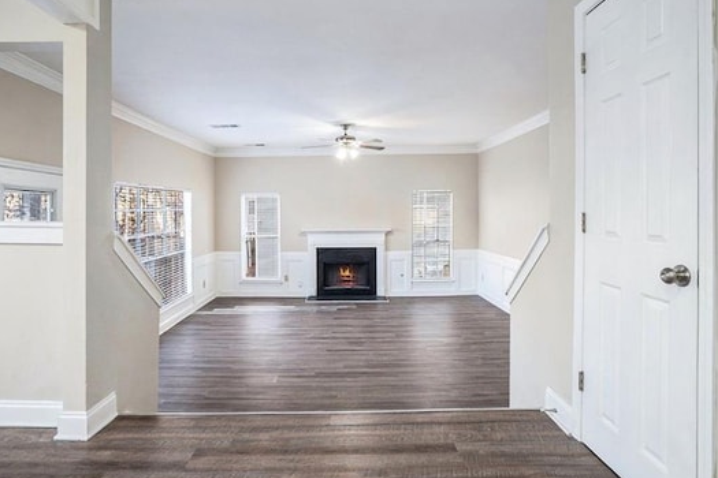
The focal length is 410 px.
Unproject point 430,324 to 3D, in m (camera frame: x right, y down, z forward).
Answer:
(0.98, 1.17, 5.75)

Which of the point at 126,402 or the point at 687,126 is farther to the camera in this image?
the point at 126,402

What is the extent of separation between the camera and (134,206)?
16.0 feet

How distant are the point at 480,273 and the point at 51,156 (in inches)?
257

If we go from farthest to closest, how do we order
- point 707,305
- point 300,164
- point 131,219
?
1. point 300,164
2. point 131,219
3. point 707,305

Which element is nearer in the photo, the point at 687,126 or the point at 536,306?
the point at 687,126

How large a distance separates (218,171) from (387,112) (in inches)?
155

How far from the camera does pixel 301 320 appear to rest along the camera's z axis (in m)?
5.96

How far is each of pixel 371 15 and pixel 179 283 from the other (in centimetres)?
504

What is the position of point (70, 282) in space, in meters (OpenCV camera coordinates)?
(-1.43, 0.21, 1.99)

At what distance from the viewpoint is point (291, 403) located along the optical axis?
3425mm

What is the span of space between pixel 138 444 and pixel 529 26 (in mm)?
3332

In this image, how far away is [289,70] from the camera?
3.37 m

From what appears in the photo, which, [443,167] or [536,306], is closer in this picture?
[536,306]

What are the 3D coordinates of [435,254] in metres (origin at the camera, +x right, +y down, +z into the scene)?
(1.42, 0.28, 7.65)

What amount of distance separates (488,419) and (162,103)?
4.31 m

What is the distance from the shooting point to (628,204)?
1653mm

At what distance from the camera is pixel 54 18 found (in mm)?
1970

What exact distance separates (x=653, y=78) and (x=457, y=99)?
2.96m

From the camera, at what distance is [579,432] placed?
1991mm

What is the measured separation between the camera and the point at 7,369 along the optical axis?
2160mm

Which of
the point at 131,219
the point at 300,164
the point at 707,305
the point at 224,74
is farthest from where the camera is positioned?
the point at 300,164

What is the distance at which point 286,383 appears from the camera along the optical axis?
3829 millimetres
